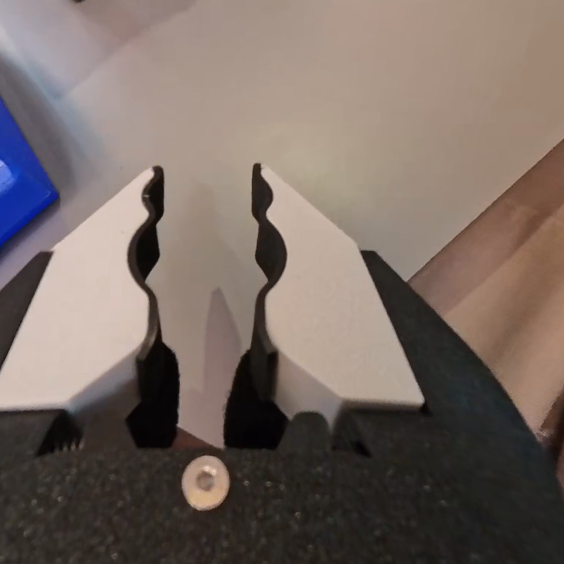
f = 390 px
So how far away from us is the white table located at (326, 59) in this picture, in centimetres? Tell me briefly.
The camera sees the white table located at (326, 59) at a depth of 21.6 centimetres.
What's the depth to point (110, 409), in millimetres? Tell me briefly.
In this image, the depth of point (110, 409) is roughly 68 millimetres.
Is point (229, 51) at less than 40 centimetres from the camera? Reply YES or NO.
YES
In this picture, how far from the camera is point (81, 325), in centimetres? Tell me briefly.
Measured from the camera, point (81, 325) is 7.2 centimetres away.
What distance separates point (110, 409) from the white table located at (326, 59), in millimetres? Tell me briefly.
From point (110, 409) to the white table located at (326, 59) it is 220 millimetres.
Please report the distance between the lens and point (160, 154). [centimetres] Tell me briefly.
The distance from the camera to point (160, 154) is 22.0 centimetres.
